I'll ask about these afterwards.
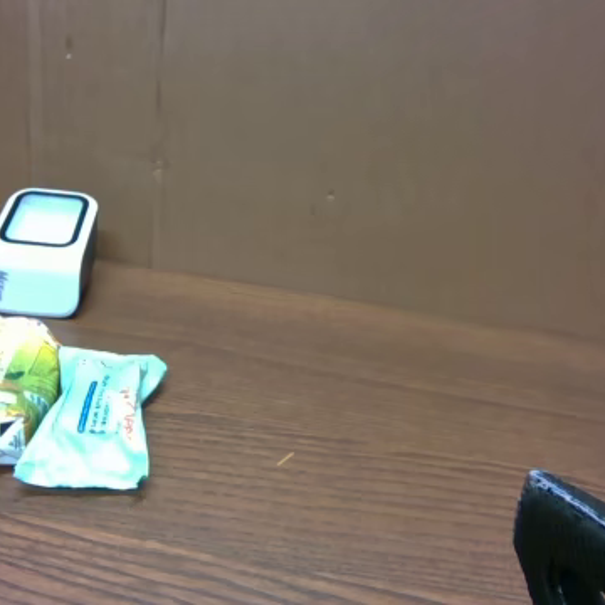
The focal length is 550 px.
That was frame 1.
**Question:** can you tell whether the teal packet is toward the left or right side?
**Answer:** Left.

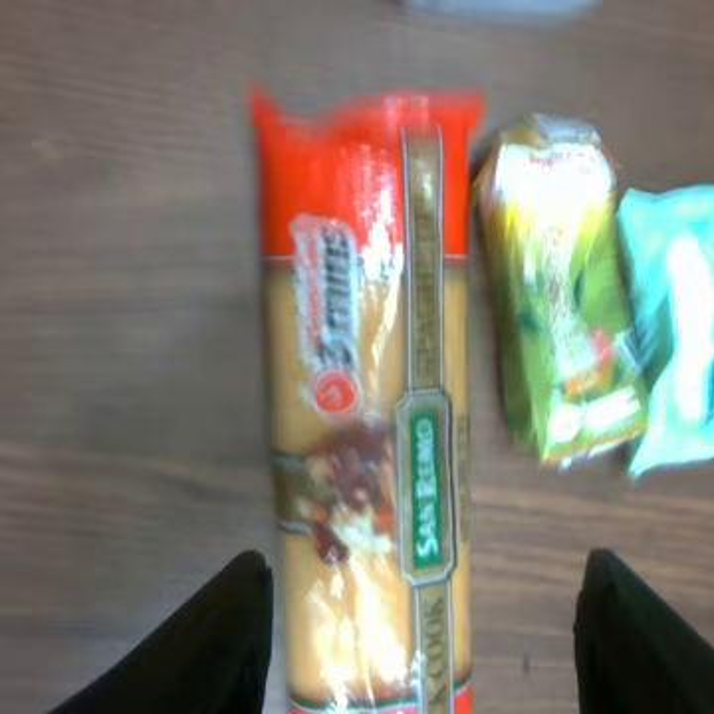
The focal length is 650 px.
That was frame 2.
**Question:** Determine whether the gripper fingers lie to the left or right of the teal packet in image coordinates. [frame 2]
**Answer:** Left.

